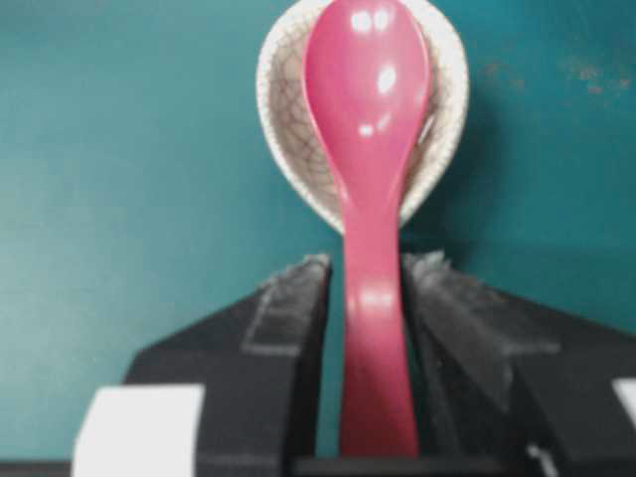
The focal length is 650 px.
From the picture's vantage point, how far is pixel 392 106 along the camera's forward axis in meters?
0.196

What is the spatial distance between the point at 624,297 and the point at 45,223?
0.177 metres

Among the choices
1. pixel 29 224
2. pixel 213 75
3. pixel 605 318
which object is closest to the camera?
pixel 605 318

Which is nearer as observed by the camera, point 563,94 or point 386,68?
point 386,68

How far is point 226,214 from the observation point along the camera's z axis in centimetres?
20.3

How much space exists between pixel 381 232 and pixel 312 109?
0.146 feet

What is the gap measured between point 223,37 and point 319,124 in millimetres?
70

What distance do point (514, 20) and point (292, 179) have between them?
11.6 cm

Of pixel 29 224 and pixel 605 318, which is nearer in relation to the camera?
pixel 605 318

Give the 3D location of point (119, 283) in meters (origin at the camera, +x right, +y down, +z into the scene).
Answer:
(-0.058, 0.011, 0.194)

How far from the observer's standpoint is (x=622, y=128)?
213 millimetres

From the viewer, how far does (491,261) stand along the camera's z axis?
0.193 m

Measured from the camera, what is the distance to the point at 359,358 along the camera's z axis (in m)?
0.162

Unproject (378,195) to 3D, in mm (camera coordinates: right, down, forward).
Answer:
(17, -14, 174)

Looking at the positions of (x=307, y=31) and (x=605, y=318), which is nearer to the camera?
(x=605, y=318)

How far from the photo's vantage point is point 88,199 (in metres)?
0.208

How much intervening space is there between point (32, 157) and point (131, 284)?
0.061 m

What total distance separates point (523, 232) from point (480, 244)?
14 mm

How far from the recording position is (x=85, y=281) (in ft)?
0.639

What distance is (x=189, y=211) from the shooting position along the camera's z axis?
0.204m

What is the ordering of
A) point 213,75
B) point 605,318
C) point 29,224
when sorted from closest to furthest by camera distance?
point 605,318 < point 29,224 < point 213,75

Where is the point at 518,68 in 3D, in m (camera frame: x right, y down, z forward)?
(0.071, -0.063, 0.225)

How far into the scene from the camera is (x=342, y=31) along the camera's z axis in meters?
0.202
